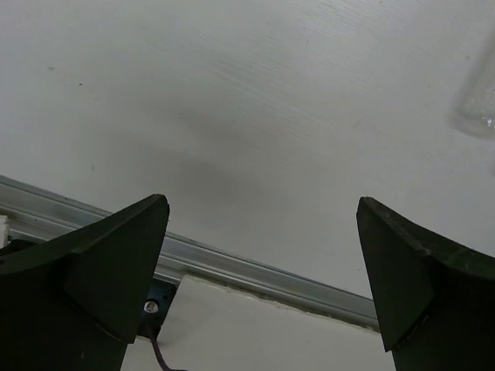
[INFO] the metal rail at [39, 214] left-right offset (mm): 263 to the left
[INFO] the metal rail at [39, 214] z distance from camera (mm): 389
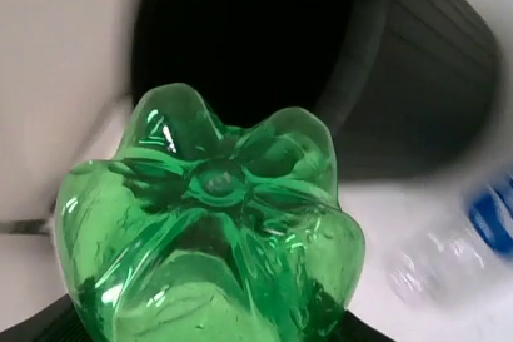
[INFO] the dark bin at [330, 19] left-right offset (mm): 103 to the right
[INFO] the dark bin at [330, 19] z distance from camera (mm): 452
